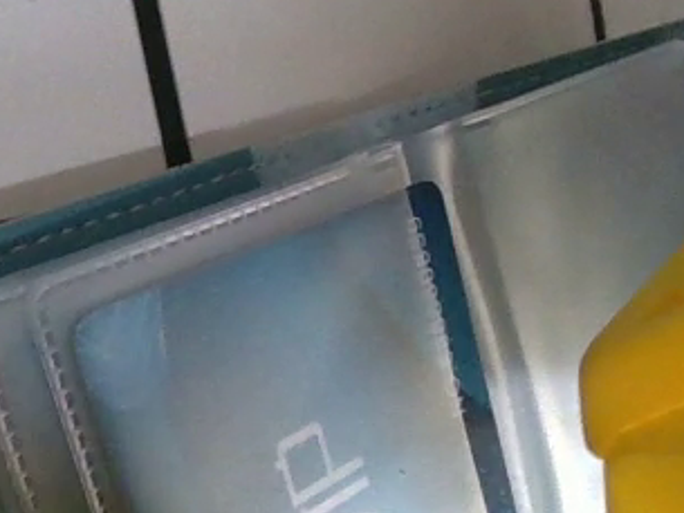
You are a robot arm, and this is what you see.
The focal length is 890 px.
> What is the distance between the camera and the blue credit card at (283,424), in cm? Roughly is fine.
10 cm
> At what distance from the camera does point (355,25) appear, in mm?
129 mm
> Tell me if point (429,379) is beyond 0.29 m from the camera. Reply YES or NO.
NO
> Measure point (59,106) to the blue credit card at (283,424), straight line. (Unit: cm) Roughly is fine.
4 cm
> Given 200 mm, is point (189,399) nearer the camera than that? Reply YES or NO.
YES
